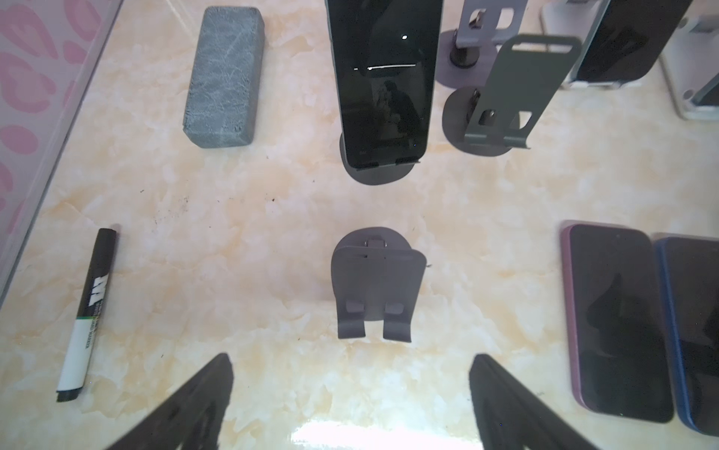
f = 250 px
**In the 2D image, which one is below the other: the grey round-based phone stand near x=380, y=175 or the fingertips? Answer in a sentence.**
In the 2D image, the fingertips are below the grey round-based phone stand near x=380, y=175.

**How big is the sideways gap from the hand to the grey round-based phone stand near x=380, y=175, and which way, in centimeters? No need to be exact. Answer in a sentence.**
The TCP must translate sideways to align with the grey round-based phone stand near x=380, y=175, by 3 centimeters to the right.

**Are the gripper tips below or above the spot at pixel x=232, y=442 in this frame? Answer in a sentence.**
The gripper tips appear above the spot at pixel x=232, y=442 in the frame.

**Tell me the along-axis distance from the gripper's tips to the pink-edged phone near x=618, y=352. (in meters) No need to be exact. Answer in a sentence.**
The axial distance from the jaws to the pink-edged phone near x=618, y=352 is 0.08 meters.

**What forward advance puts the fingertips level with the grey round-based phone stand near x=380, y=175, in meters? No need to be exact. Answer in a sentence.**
The gripper's remaining advance to be level with the grey round-based phone stand near x=380, y=175 is 0.20 meters.

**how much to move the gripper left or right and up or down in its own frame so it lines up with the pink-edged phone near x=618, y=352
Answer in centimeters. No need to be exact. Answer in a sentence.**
The alignment correction needed for the pink-edged phone near x=618, y=352 in the end effector's frame is 22 centimeters to the right and 10 centimeters down.

